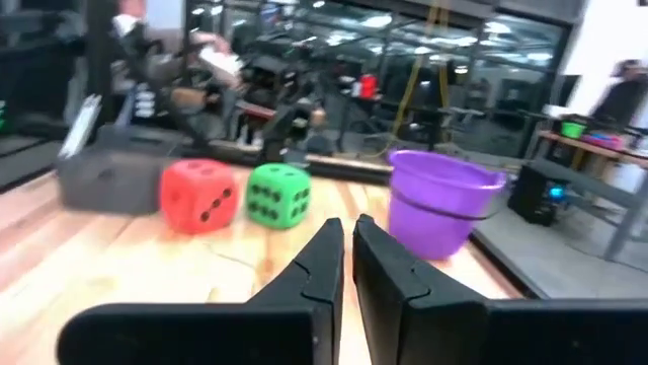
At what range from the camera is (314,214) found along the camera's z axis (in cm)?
57.8

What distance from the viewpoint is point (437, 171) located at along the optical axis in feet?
1.839

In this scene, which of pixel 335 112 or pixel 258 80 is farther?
pixel 335 112

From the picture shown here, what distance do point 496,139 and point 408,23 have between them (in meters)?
2.105

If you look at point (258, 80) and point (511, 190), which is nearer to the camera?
point (258, 80)

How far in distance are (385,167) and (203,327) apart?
2.847ft

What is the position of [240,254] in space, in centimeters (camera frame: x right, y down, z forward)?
(-10.4, 9.8, 42.5)

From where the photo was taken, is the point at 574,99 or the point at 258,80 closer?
the point at 258,80

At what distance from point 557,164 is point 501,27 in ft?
7.363

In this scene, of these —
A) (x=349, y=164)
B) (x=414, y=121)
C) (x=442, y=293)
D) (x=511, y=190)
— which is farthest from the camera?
(x=414, y=121)

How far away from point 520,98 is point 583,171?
1855mm

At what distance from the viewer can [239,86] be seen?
1.867 ft

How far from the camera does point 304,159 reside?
786 mm

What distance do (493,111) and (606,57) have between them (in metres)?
1.366

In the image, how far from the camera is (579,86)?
11.654 feet

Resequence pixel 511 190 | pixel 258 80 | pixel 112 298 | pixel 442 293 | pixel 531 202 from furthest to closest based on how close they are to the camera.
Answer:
pixel 511 190 > pixel 531 202 > pixel 258 80 > pixel 112 298 > pixel 442 293

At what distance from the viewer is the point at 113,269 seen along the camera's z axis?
0.358 metres

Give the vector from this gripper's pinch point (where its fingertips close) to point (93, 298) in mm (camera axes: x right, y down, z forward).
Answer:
(-231, 97, 207)

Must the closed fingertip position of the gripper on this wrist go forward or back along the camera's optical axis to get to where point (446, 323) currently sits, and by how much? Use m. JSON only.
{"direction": "back", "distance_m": 0.064}

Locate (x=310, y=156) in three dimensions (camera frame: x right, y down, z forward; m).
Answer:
(-0.027, -0.060, 0.869)

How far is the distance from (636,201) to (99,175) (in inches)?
134.58

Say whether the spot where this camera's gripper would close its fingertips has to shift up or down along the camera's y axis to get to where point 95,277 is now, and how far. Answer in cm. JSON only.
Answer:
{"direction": "down", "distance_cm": 8.4}

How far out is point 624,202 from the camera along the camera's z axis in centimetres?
257.7

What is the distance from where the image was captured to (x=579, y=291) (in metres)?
2.097

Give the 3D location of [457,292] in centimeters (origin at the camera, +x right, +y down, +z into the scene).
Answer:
(2.5, 2.1, 6.0)

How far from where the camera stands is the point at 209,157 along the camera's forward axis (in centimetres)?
73.9

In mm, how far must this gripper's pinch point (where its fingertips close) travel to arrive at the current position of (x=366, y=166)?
756
